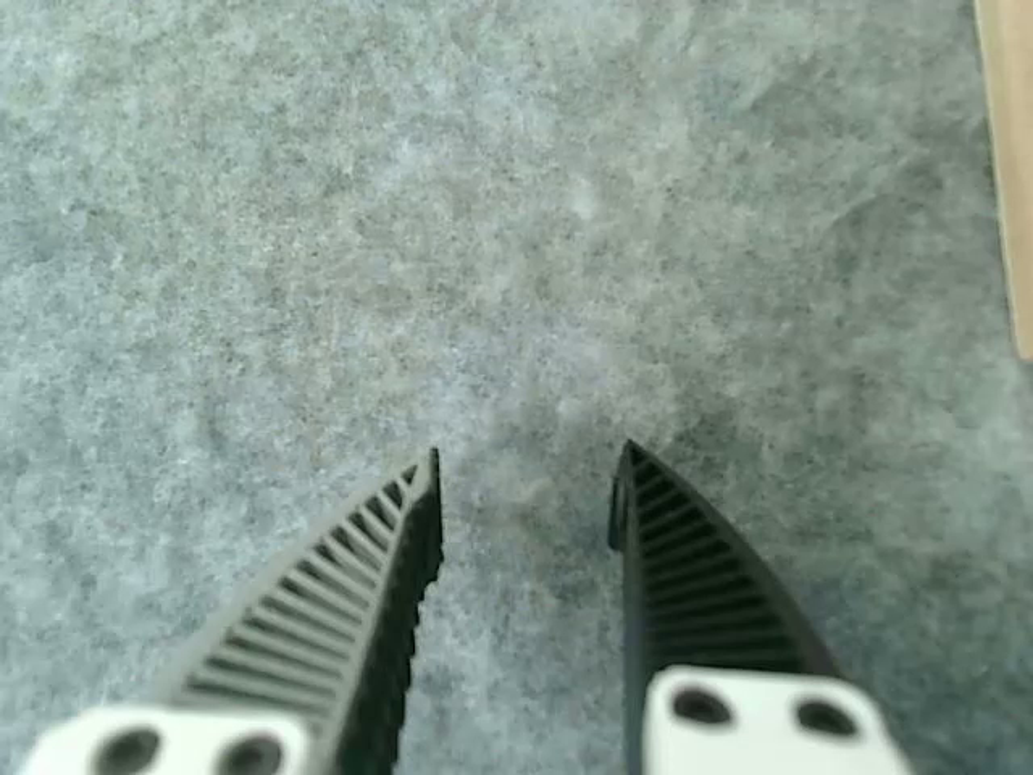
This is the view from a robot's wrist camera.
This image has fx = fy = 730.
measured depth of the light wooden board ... 12.4 cm
